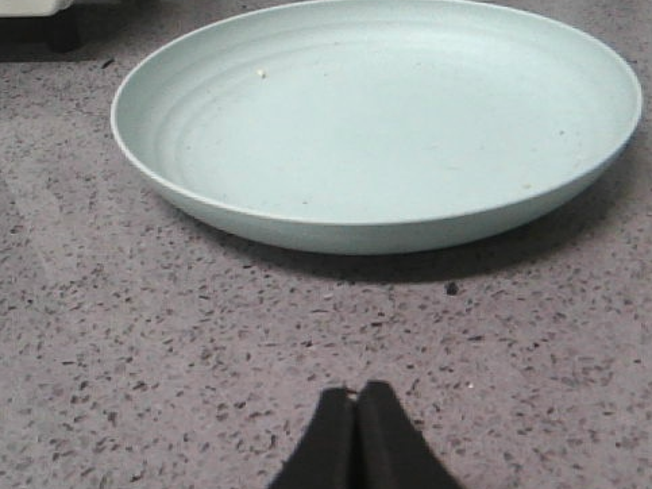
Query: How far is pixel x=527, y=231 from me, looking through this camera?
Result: 22.3 centimeters
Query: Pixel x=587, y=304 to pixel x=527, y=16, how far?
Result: 17.6 centimeters
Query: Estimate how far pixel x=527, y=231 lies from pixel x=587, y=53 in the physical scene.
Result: 10.9 centimeters
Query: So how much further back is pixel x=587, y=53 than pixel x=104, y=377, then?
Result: 9.9 centimeters
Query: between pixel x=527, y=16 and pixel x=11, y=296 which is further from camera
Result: pixel x=527, y=16
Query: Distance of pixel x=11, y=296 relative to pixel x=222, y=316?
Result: 6.9 centimeters
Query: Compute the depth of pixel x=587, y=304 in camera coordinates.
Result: 19.3 centimeters
